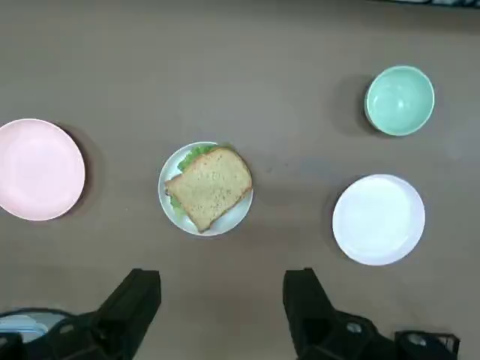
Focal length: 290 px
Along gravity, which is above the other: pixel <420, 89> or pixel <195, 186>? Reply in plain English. The one that's higher is pixel <195, 186>.
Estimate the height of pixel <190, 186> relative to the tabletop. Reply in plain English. Pixel <190, 186> is 64 mm above the tabletop.
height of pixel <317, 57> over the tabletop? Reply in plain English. Measured up from the tabletop, pixel <317, 57> is at 0 mm.
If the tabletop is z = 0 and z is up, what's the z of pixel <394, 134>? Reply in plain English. Pixel <394, 134> is 28 mm above the tabletop.
